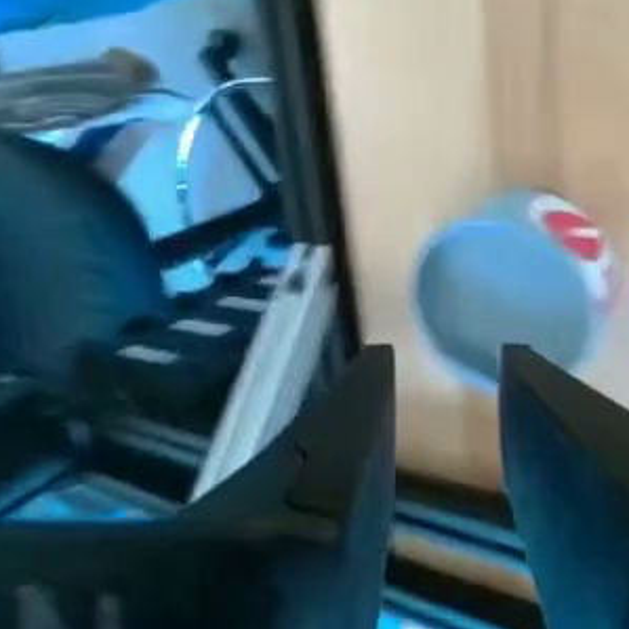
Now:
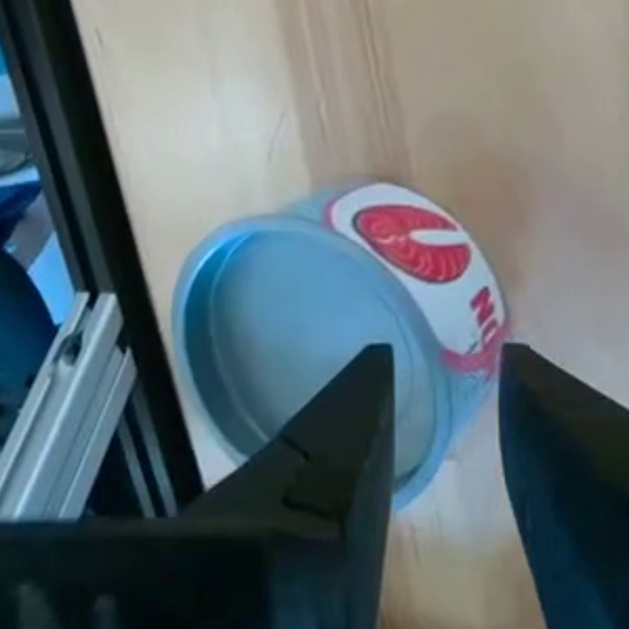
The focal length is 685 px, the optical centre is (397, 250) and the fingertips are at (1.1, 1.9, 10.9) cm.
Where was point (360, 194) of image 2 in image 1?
[541, 202]
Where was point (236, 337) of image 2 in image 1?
[449, 282]
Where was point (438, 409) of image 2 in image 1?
[588, 331]
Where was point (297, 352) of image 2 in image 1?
[490, 294]
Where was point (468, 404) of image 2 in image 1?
[600, 329]
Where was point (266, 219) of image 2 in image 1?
[487, 219]
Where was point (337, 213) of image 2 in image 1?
[532, 213]
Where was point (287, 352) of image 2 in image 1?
[485, 292]
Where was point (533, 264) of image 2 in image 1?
out of view
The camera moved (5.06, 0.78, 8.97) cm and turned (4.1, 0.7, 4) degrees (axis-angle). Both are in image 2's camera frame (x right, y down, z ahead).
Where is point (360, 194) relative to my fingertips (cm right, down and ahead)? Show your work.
In image 1: (541, 202)
Lens distortion: small
With the camera's turn undone = (541, 202) rotated by (-4.1, -0.7, -4) degrees = (530, 242)
Parallax in x = 530 - 360 = 170 px
Pixels from centre = 530 - 397 = 133 px
Depth = (focal length * move right - pixels from centre * move ahead) / parallax = (685 * 5.06 - 133 * 8.97) / 170 = (3466.1 - 1193.01) / 170 = 2273.09 / 170 = 13.4 cm
Right of the camera = (x - centre x) * depth / focal length = (360 - 397) * 13.4 / 685 = -0.7 cm
Down from the camera = (y - centre y) * depth / focal length = (194 - 250) * 13.4 / 685 = -1.1 cm
From the fingertips = (right, down, depth) - fingertips = (-0.7, -1.1, 13.4) - (1.1, 1.9, 10.9) = (-1.8, -3.0, 2.5) cm
Would closing now pinch that exact spot? no
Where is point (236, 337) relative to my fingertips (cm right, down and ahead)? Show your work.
In image 1: (449, 282)
Lens distortion: small
With the camera's turn undone = (449, 282) rotated by (-4.1, -0.7, -4) degrees = (445, 328)
Parallax in x = 445 - 236 = 209 px
Pixels from centre = 445 - 397 = 48 px
Depth = (focal length * move right - pixels from centre * move ahead) / parallax = (685 * 5.06 - 48 * 8.97) / 209 = (3466.1 - 430.56) / 209 = 3035.54 / 209 = 14.5 cm
Right of the camera = (x - centre x) * depth / focal length = (236 - 397) * 14.5 / 685 = -3.4 cm
Down from the camera = (y - centre y) * depth / focal length = (337 - 250) * 14.5 / 685 = 1.8 cm
From the fingertips = (right, down, depth) - fingertips = (-3.4, 1.8, 14.5) - (1.1, 1.9, 10.9) = (-4.5, -0.1, 3.6) cm
Would closing now pinch that exact spot? no
